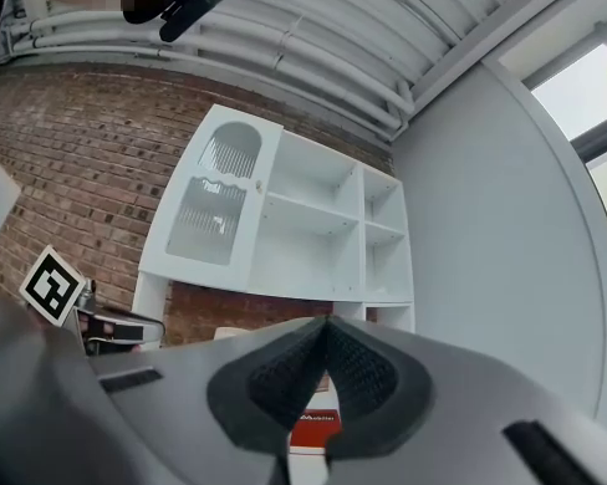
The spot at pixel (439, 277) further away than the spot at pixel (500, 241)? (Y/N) Y
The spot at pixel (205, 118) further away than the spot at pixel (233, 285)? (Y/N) Y
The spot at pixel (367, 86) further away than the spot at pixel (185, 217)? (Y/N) Y
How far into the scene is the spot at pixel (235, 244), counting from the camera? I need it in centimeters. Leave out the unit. 53.9
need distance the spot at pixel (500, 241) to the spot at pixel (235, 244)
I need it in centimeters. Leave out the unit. 113.5
